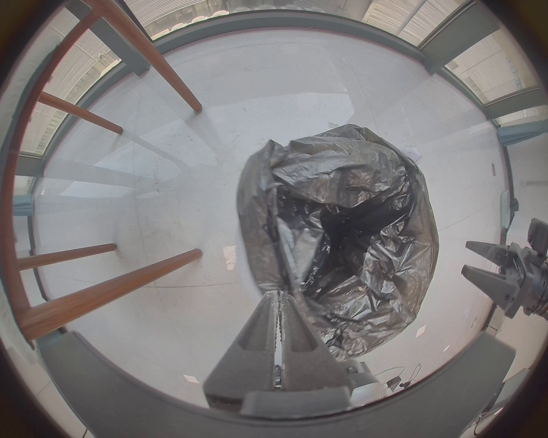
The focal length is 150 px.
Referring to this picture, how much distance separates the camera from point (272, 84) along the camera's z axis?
0.33 m

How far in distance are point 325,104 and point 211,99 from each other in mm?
324

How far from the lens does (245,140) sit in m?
0.35

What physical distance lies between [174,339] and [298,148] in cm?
71.1

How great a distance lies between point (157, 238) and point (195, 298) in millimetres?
214

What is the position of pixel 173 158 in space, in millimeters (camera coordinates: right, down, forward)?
(-277, -166, 344)

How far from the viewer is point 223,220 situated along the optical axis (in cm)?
37.5

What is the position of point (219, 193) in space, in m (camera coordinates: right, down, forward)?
(-0.141, -0.065, 0.364)

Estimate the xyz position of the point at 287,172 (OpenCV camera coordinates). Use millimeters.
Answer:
(12, -40, 125)

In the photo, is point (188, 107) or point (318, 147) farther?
point (188, 107)

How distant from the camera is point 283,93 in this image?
0.34 m

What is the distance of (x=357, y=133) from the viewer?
0.446 ft

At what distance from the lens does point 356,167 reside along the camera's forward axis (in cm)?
10.8

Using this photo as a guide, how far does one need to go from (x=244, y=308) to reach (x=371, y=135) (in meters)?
0.48

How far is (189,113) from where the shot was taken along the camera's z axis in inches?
13.01

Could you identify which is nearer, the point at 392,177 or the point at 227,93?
the point at 392,177

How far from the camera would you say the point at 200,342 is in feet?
1.31

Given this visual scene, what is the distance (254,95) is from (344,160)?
0.39 metres

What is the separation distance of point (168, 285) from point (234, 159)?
1.392ft

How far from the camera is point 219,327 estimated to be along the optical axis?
15.51 inches

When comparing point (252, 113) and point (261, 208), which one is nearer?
point (261, 208)
